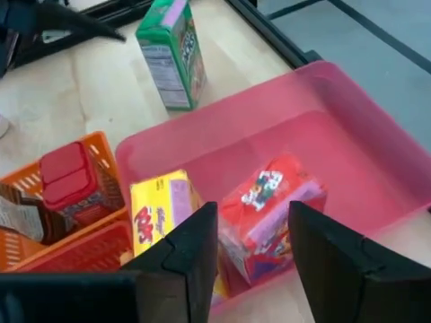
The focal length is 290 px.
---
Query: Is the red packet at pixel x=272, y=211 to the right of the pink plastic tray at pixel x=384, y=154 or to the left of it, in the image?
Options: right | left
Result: left
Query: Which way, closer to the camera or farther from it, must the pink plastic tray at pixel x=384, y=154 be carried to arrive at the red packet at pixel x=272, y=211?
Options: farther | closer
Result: closer
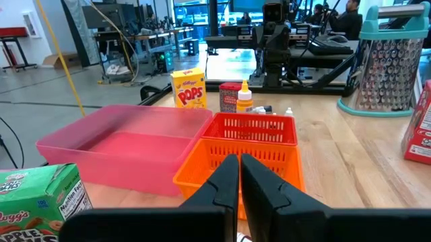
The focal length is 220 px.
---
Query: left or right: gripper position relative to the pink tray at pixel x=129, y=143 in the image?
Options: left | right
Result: right
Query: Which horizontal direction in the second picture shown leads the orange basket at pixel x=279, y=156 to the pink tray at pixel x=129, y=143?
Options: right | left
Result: left
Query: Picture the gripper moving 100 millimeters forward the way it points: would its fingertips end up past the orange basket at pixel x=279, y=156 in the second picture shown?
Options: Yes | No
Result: No
